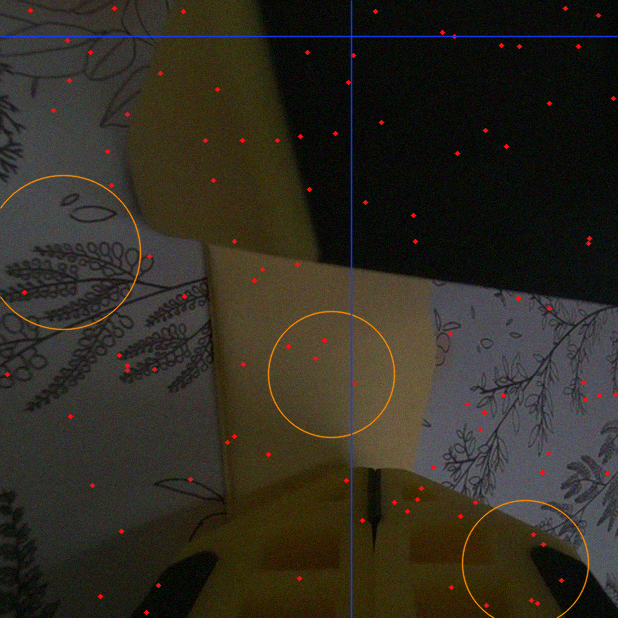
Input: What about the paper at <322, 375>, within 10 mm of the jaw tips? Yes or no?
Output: No
